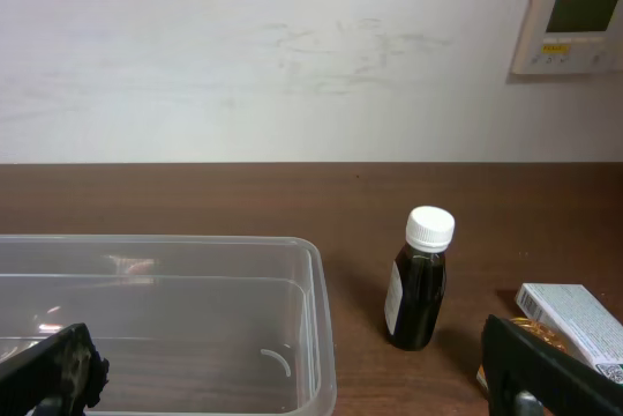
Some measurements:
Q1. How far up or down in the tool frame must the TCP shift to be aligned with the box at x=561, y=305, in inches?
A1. 5.0 in down

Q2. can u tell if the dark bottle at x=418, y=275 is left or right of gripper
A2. right

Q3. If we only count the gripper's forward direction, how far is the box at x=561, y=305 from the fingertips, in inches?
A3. 6.7 in

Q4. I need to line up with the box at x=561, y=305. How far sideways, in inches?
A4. 9.2 in right

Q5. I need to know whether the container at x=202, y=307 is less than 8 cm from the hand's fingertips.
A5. no

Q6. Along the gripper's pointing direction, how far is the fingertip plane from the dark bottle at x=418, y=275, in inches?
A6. 6.0 in

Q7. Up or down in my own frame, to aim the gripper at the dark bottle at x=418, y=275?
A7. down

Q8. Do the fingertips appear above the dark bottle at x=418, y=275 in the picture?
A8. no

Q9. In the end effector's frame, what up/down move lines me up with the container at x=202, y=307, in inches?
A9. 4.8 in down

